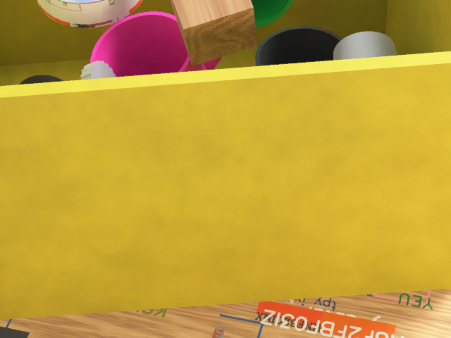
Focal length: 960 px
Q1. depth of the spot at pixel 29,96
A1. 55.8 centimetres.

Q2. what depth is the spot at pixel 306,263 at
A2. 68.1 centimetres.

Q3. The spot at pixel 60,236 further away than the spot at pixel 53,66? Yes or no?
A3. No.

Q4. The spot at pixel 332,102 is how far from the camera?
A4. 56.9 centimetres.

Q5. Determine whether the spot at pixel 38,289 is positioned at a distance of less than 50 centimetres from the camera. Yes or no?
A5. No.

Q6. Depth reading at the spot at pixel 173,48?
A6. 73.8 centimetres.

